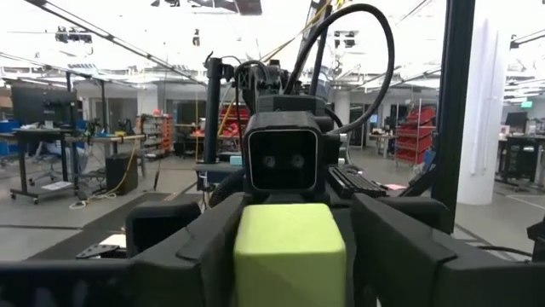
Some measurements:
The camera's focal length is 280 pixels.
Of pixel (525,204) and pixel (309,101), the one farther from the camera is pixel (525,204).
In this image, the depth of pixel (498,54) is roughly 3.22 metres.
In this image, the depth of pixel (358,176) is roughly 1.05 metres.
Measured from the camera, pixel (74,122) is 3.48 metres away.
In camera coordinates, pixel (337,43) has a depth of 5.00 metres.
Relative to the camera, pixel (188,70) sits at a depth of 5.24 metres.
